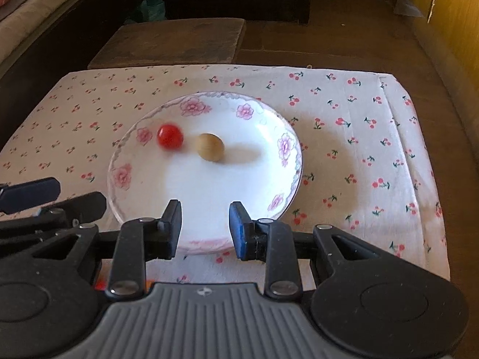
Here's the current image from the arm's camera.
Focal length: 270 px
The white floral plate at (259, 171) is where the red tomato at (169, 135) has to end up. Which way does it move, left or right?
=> right
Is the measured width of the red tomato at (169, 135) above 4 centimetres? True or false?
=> false
